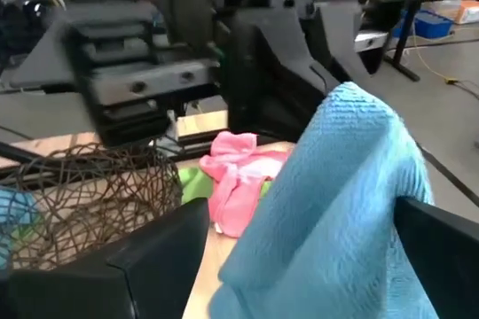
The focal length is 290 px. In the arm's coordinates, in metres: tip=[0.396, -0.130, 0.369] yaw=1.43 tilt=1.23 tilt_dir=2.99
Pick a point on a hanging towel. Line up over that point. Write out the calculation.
Hanging towel: pixel (344, 204)
Going straight down, the gripper lands at: (306, 221)
Error right in the image ~ 0.014 m
Error up in the image ~ 0.001 m
Image right, in the arm's axes = (cos(yaw), sin(yaw)) = (cos(1.43), sin(1.43)) = (0.140, 0.990)
Image up, in the arm's axes = (-sin(yaw), cos(yaw)) = (-0.990, 0.140)
Move = error right * image right + error up * image up = 0.014 * (0.140, 0.990) + 0.001 * (-0.990, 0.140) = (0.001, 0.014) m
Target = tip + move = (0.396, -0.130) + (0.001, 0.014) = (0.397, -0.116) m
Distance to move = sqrt(0.001**2 + 0.014**2) = 0.014 m
Already lined up (within 0.02 m)? 0.014 < 0.02, so yes
